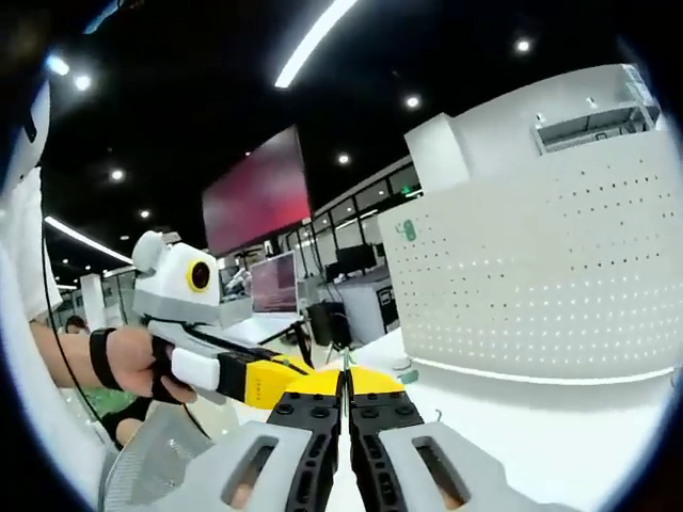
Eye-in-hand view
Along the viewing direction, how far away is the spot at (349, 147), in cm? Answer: About 338.8 cm
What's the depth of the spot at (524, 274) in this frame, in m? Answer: About 0.273 m
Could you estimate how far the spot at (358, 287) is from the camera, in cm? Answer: About 249.7 cm
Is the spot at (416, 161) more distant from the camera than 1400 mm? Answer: Yep
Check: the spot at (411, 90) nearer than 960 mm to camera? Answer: Nope
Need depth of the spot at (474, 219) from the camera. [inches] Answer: About 13.1 in
